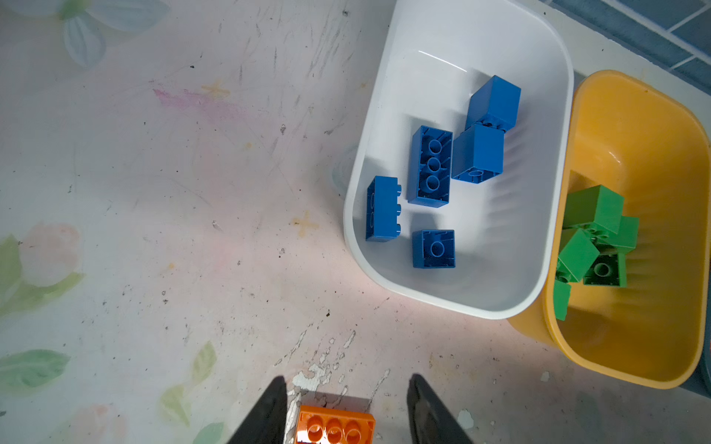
Seen from the wrist camera, should the robot steer its gripper left or right to approach the green brick at (578, 253)?
right

Facing the camera, which way do I nudge the green brick at (578, 253) so it gets nearer the small blue brick at (383, 208), my right or left?
right

